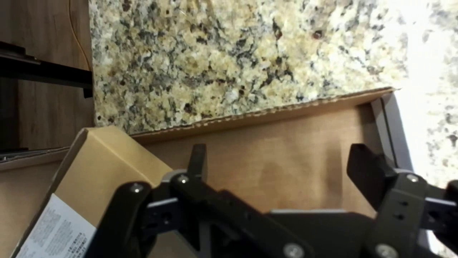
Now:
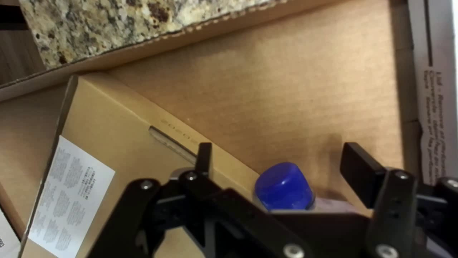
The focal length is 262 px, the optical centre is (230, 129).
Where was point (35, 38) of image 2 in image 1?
[96, 119]
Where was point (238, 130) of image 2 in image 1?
hidden
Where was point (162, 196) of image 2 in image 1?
on the gripper
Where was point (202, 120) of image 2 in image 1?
hidden
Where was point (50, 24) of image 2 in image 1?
[113, 111]
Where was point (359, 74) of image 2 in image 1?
hidden
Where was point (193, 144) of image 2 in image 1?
hidden
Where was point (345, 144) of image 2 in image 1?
moved
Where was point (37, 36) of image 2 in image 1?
[99, 117]
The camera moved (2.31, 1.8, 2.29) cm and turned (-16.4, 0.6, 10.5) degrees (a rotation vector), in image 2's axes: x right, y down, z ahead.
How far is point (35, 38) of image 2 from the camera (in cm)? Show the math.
In image 1: (96, 119)
Lens distortion: small
With the camera's turn undone = (96, 119) rotated by (16.4, -0.6, -10.5) degrees = (80, 68)
Disparity in x = 80 - 35 = 45 px
Pixels from centre = 80 - 230 = -150 px
Depth = (focal length * move right - pixels from centre * move ahead) / disparity = (262 * 2.31 - (-150) * 2.29) / 45 = (605.22 - (-343.5)) / 45 = 948.72 / 45 = 21.1 cm
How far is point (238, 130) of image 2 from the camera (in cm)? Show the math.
In image 1: hidden, so can't triangulate
Depth ≈ 19.1 cm
